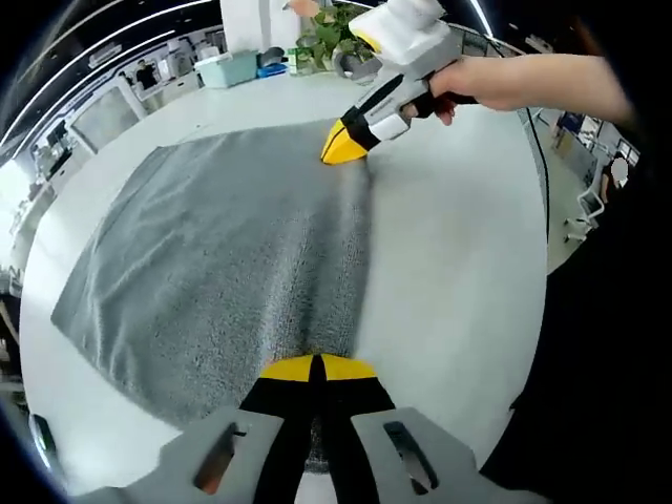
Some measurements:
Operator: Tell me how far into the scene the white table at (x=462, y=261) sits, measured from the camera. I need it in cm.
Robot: 15.3 cm
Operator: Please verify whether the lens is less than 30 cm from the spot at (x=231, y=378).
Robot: yes
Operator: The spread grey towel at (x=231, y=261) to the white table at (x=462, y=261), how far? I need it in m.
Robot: 0.178 m
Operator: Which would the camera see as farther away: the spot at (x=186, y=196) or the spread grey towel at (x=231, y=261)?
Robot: the spot at (x=186, y=196)
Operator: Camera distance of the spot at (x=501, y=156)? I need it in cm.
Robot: 26.1 cm
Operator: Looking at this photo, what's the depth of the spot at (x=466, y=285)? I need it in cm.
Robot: 14.2 cm
